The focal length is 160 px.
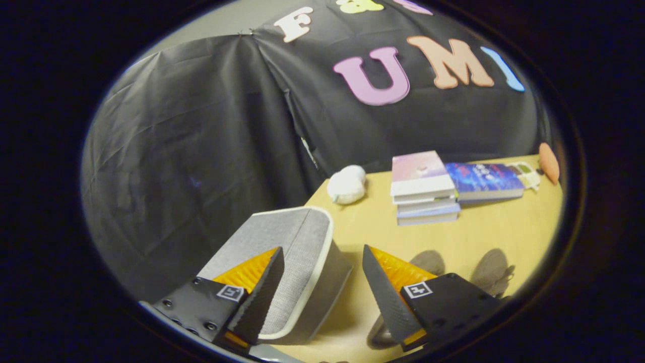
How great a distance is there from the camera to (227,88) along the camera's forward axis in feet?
1.57

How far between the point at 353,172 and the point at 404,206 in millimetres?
247

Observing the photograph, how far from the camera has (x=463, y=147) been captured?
54.2 cm

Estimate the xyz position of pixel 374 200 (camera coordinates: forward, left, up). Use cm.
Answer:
(52.5, -15.4, -4.6)

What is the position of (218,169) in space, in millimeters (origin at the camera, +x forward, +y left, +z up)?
(496, 388, 78)

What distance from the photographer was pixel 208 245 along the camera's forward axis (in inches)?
17.21

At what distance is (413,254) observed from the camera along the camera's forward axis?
0.28 meters

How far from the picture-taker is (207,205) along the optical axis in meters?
0.46

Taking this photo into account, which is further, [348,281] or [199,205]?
[199,205]

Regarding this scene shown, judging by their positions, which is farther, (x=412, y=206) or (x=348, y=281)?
(x=412, y=206)

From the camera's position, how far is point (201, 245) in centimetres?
41.4

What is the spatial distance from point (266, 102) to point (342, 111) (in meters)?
0.38

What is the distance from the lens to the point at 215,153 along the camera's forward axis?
1.587 ft

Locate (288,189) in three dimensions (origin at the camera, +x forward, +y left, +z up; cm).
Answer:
(78.4, 18.7, -0.7)

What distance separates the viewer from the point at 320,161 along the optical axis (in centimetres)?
91.8

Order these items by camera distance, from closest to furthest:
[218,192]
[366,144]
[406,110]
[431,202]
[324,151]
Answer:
[431,202] → [218,192] → [406,110] → [366,144] → [324,151]

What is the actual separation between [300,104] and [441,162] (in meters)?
0.73

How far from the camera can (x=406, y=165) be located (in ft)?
1.52

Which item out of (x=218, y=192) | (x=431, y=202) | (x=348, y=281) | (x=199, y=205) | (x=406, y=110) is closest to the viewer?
(x=348, y=281)

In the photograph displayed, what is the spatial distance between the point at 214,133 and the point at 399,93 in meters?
0.76

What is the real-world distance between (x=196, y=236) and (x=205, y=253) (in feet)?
0.26

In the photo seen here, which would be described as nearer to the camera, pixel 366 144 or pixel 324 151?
pixel 366 144

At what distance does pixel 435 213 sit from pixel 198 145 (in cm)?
74.4
